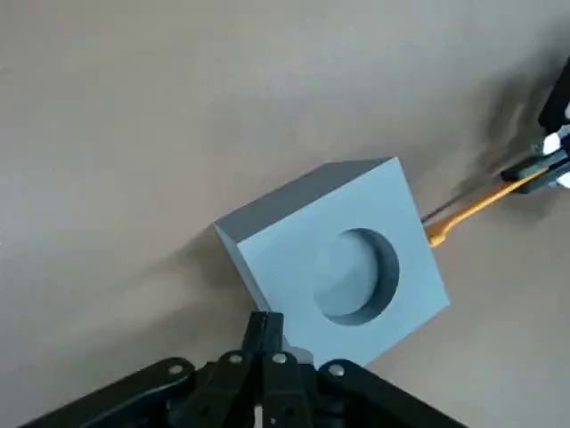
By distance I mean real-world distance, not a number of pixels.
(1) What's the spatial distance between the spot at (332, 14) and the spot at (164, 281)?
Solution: 0.205 m.
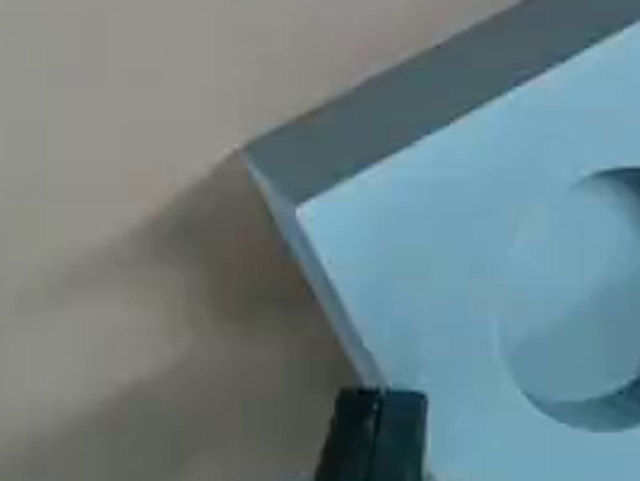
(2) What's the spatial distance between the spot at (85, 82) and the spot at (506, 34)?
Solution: 0.095 m.
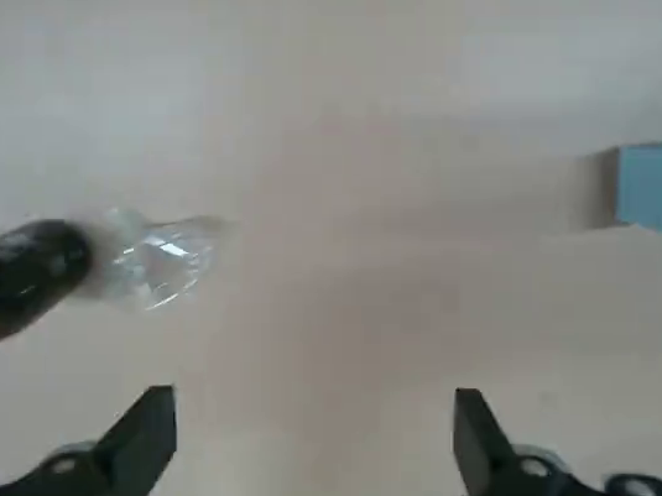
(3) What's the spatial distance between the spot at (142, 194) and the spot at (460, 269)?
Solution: 0.383 m.
